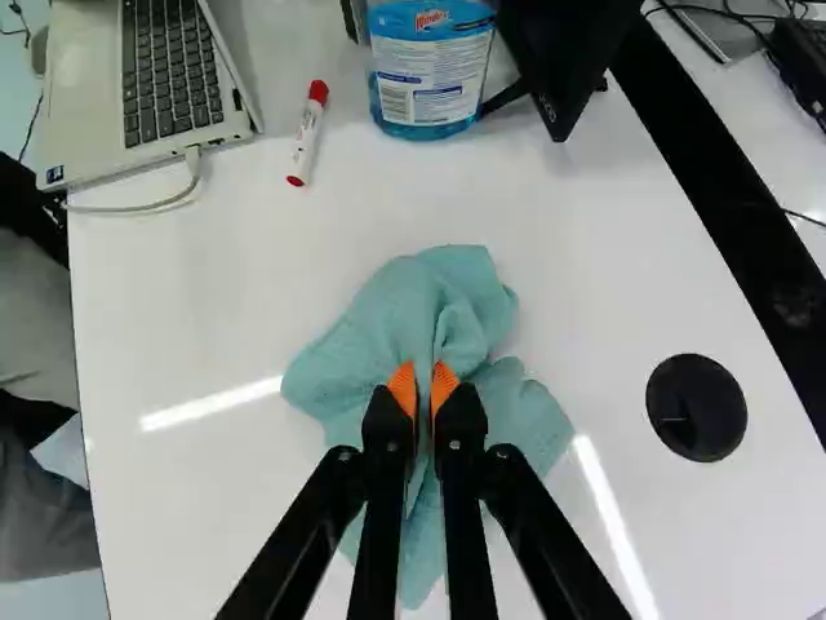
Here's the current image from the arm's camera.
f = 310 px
Am I right that the black round disc at <695, 403> is wider than 2 inches? True or false?
true

So how far away from us is the laptop at <142, 87> in this picture (inches)? Roughly is fine.
12

Of the two, the red-capped marker at <316, 100> and the blue bottle at <431, 44>, which is closest to the camera?
blue bottle

What's the range from the camera to the black round disc at <695, 403> (inches)? Roughly is fine.
10

